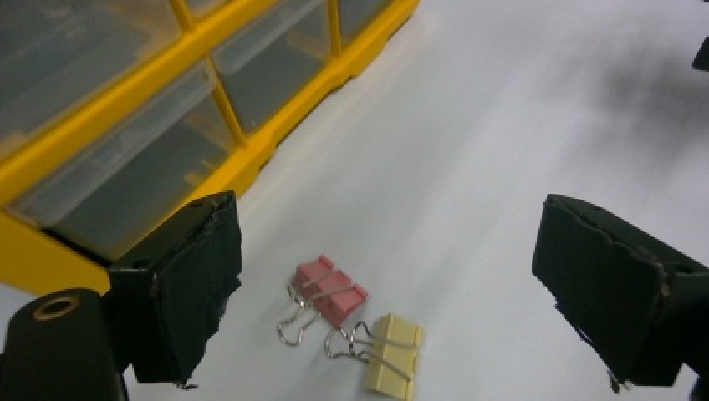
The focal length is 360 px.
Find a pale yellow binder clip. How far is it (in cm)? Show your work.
Position in the image: (390, 355)
Endpoints: (324, 344), (416, 360)
Apparent span = sqrt((416 - 324)^2 + (360 - 344)^2) = 93 px
True span ≈ 5.6 cm
Distance = focal length * true span / apparent span = 360 * 5.6 / 93 = 21.7 cm
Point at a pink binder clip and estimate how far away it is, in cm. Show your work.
Position in the image: (323, 289)
Endpoints: (291, 284), (334, 327)
Apparent span = sqrt((334 - 291)^2 + (327 - 284)^2) = 61 px
True span ≈ 3.9 cm
Distance = focal length * true span / apparent span = 360 * 3.9 / 61 = 23.0 cm
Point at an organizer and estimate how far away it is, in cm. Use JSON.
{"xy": [173, 129], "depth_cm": 21.4}
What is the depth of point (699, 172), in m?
0.28
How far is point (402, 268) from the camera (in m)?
0.25
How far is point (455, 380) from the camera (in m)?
0.21
